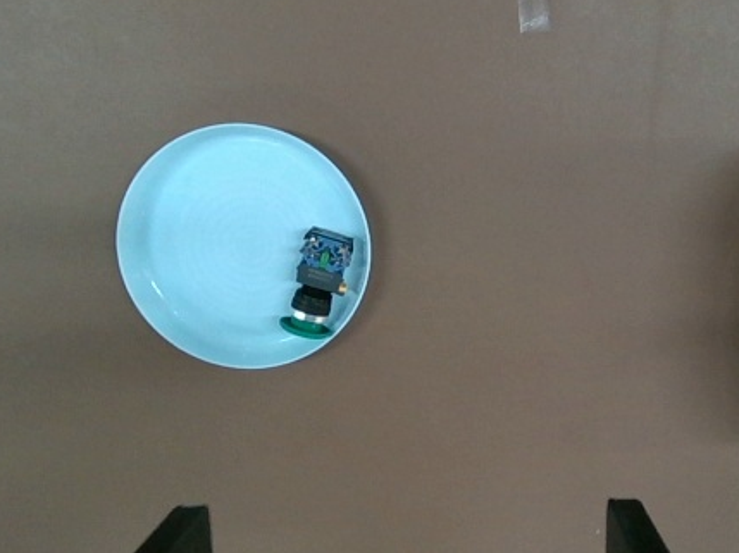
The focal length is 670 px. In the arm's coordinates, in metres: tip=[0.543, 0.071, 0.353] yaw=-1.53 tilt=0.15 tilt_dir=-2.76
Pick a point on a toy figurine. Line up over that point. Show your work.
Toy figurine: at (324, 254)
Going straight down, the gripper lands at: (418, 237)
Gap right in the picture ≈ -0.068 m
Gap up in the picture ≈ -0.005 m
Picture right, in the arm's axes = (cos(yaw), sin(yaw)) = (cos(-1.53), sin(-1.53)) = (0.041, -0.999)
Picture up, in the arm's axes = (-sin(yaw), cos(yaw)) = (0.999, 0.041)
Move = gap right × picture right + gap up × picture up = -0.068 × (0.041, -0.999) + (-0.005) × (0.999, 0.041) = (-0.008, 0.068) m
Goal = tip + move = (0.543, 0.071) + (-0.008, 0.068) = (0.535, 0.139) m
Distance to move = √((-0.008)² + 0.068²) = 0.068 m
Lined up before the move (within 0.02 m)? 0.068 ≥ 0.02, so no
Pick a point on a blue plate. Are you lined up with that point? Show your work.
Blue plate: at (217, 211)
Going straight down, the gripper lands at: (418, 237)
Gap right in the picture ≈ -0.150 m
Gap up in the picture ≈ 0.025 m
Picture right, in the arm's axes = (cos(yaw), sin(yaw)) = (cos(-1.53), sin(-1.53)) = (0.041, -0.999)
Picture up, in the arm's axes = (-sin(yaw), cos(yaw)) = (0.999, 0.041)
Move = gap right × picture right + gap up × picture up = -0.150 × (0.041, -0.999) + 0.025 × (0.999, 0.041) = (0.019, 0.151) m
Goal = tip + move = (0.543, 0.071) + (0.019, 0.151) = (0.562, 0.222) m
Distance to move = √(0.019² + 0.151²) = 0.152 m
Lined up (within 0.02 m)? 0.152 ≥ 0.02, so no
